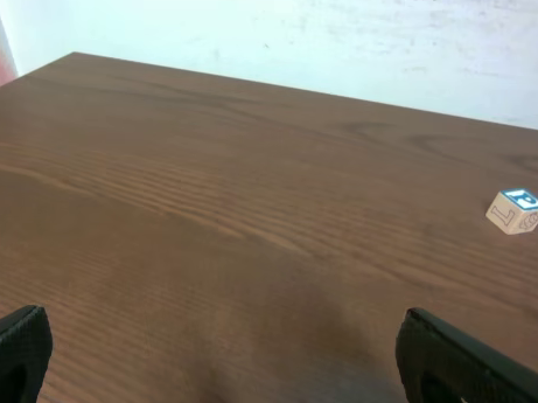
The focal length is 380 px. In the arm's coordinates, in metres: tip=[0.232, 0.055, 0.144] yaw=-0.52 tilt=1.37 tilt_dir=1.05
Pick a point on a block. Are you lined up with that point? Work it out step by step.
Block: pixel (517, 210)
Going straight down, the gripper lands: below the image
Offset right in the image: about 0.272 m
Offset up in the image: about 0.205 m
Image right, in the arm's axes = (cos(yaw), sin(yaw)) = (cos(-0.52), sin(-0.52)) = (0.868, -0.497)
Image up, in the arm's axes = (-sin(yaw), cos(yaw)) = (0.497, 0.868)
Move = offset right * image right + offset up * image up = 0.272 * (0.868, -0.497) + 0.205 * (0.497, 0.868) = (0.338, 0.043) m
Target = tip + move = (0.232, 0.055) + (0.338, 0.043) = (0.570, 0.098) m
Length of the move = sqrt(0.338^2 + 0.043^2) = 0.341 m
Lined up (within 0.02 m)? 0.341 >= 0.02, so no
